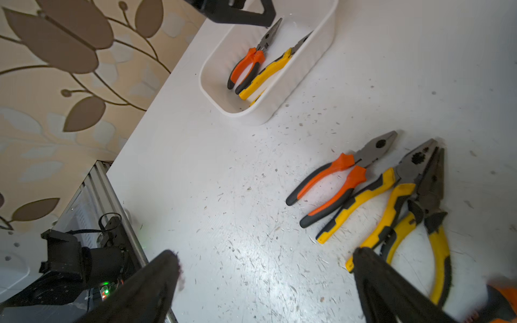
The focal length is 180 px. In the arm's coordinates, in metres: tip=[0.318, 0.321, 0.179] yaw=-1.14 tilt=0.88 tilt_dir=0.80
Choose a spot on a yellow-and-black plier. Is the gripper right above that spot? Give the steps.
Yellow-and-black plier: pixel (252, 86)
Where the gripper would land: (314, 240)
Gap right in the picture ≈ -0.087 m
Gap up in the picture ≈ 0.246 m
Picture right, in the arm's axes = (cos(yaw), sin(yaw)) = (cos(-1.14), sin(-1.14)) = (0.418, -0.909)
Picture up, in the arm's axes = (-sin(yaw), cos(yaw)) = (0.909, 0.418)
Move = gap right × picture right + gap up × picture up = -0.087 × (0.418, -0.909) + 0.246 × (0.909, 0.418) = (0.187, 0.182) m
New position = tip + move = (0.318, 0.321) + (0.187, 0.182) = (0.505, 0.503) m
Length of the move = √(0.187² + 0.182²) = 0.261 m
Lined up (within 0.02 m)? 0.261 ≥ 0.02, so no
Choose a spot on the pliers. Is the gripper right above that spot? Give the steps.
Pliers: pixel (377, 146)
Where the gripper would land: (314, 240)
Gap right in the picture ≈ 0.091 m
Gap up in the picture ≈ 0.108 m
Picture right, in the arm's axes = (cos(yaw), sin(yaw)) = (cos(-1.14), sin(-1.14)) = (0.418, -0.909)
Picture up, in the arm's axes = (-sin(yaw), cos(yaw)) = (0.909, 0.418)
Move = gap right × picture right + gap up × picture up = 0.091 × (0.418, -0.909) + 0.108 × (0.909, 0.418) = (0.136, -0.038) m
New position = tip + move = (0.318, 0.321) + (0.136, -0.038) = (0.454, 0.283) m
Length of the move = √(0.136² + (-0.038)²) = 0.141 m
Lined up (within 0.02 m)? 0.141 ≥ 0.02, so no
